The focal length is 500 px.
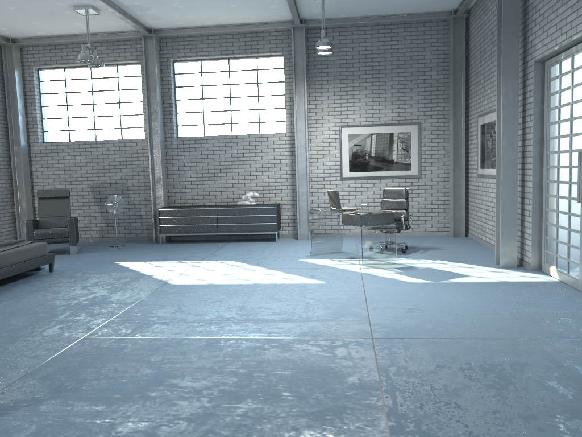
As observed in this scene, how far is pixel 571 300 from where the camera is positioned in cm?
478

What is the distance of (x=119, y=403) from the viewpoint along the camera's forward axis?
115 inches

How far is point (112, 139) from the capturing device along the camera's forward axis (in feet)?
33.1

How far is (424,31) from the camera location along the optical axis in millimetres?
9139

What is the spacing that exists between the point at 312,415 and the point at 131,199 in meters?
8.15

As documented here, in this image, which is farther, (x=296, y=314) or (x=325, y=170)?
(x=325, y=170)

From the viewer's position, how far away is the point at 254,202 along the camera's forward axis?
30.8 ft

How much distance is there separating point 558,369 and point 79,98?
383 inches

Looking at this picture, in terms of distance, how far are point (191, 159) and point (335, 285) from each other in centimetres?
517

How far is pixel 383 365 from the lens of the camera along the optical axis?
11.0 ft

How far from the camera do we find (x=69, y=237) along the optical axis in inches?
334

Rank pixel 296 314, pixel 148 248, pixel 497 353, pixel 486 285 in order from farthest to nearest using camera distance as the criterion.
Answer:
pixel 148 248 > pixel 486 285 > pixel 296 314 > pixel 497 353

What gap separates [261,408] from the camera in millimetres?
2800

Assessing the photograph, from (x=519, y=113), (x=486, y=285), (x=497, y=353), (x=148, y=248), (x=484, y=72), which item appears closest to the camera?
(x=497, y=353)

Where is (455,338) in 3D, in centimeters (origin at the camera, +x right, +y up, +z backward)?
(125, -91, -382)

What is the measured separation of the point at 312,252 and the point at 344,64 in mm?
3793

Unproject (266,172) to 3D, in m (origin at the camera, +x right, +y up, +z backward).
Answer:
(-0.46, 0.88, -9.68)

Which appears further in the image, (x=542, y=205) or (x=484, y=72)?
(x=484, y=72)

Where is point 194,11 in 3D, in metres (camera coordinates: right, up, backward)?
(-1.62, 3.46, -8.45)

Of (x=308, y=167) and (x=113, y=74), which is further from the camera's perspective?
(x=113, y=74)

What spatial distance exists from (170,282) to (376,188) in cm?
477

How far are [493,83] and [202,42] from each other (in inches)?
209

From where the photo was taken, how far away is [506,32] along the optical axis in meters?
6.08
